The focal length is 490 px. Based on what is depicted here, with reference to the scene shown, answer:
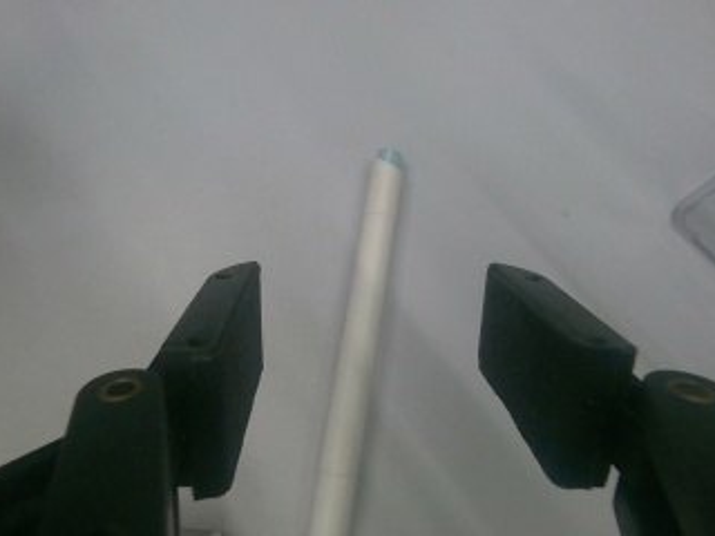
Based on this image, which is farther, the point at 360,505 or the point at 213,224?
the point at 213,224

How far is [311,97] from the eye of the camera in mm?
212

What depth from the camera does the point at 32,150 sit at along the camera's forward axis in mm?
209

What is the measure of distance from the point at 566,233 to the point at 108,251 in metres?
0.181

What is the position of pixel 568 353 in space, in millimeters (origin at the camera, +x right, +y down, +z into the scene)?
(31, 13, 75)

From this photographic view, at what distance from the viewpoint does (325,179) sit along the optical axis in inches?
7.84

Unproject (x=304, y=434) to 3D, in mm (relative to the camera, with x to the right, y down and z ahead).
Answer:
(-19, 58, 169)

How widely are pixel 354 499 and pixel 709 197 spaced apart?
16.7cm

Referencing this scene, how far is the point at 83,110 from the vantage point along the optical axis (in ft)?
0.704

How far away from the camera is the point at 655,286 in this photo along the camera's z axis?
181 mm

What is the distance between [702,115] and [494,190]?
88 millimetres

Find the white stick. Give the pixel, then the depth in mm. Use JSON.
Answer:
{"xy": [360, 336], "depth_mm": 177}

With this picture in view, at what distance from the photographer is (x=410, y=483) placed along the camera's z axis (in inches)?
6.43

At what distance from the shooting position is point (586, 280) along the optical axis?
0.598 ft

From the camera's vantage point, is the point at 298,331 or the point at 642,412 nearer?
the point at 642,412

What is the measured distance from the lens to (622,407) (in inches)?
2.83

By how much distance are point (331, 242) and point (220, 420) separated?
5.04 inches

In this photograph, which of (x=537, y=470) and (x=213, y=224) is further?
(x=213, y=224)
